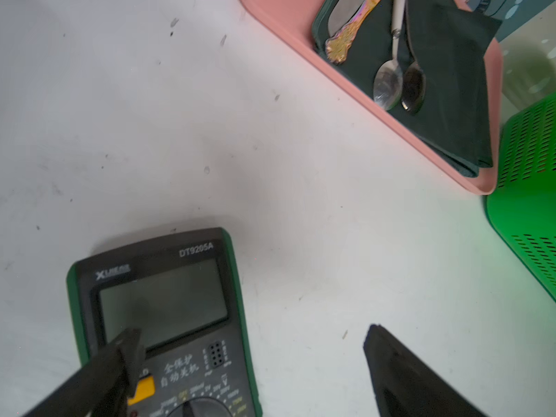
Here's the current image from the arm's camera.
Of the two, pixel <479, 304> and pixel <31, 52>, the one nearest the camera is pixel <31, 52>.
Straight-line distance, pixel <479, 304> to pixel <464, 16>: 361 millimeters.
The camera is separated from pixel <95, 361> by 69 millimeters.
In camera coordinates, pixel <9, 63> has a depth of 122 millimeters.
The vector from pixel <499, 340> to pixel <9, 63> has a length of 499 millimeters.
